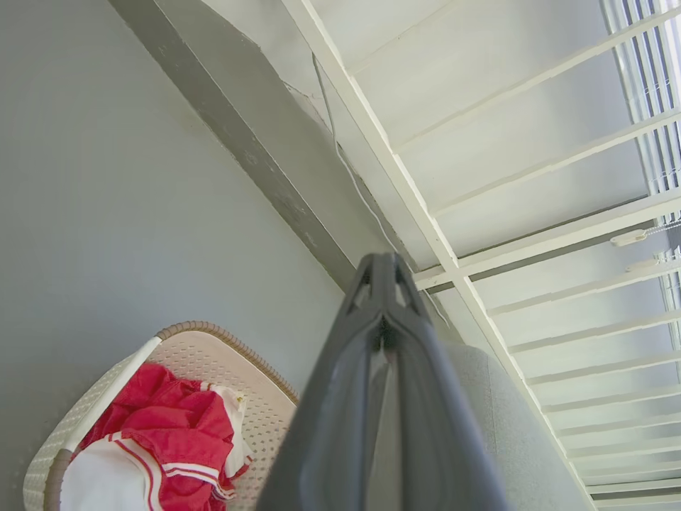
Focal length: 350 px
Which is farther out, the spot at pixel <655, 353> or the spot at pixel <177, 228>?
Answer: The spot at pixel <655, 353>.
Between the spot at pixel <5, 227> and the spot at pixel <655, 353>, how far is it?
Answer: 153.0 cm.
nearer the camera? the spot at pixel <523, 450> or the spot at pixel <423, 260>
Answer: The spot at pixel <523, 450>.
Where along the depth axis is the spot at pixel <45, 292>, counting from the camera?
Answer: 40.0 cm.
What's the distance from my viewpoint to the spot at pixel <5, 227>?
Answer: 38.7 cm.
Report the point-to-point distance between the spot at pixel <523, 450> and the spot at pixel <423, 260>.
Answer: 68.4 cm.
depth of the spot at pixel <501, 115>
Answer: 85.5 cm.
